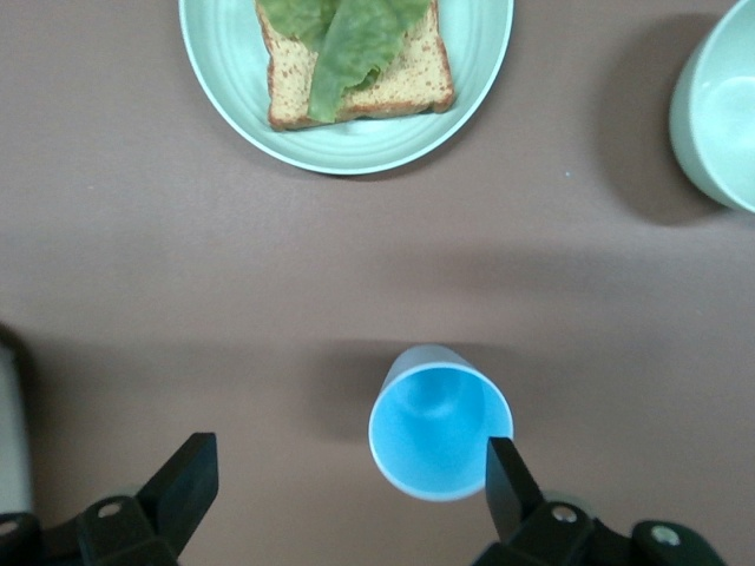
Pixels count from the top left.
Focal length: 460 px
Which way to the pale green bowl seen at <711, 118> from the tool tip, left or right?
right
whats the distance to the paler blue cup seen at <439, 409> from the gripper fingers
Measure in mm.
170 millimeters
Would the pale green bowl seen at <711, 118> remain out ahead of the end effector after it moves 300 millimeters forward?
no
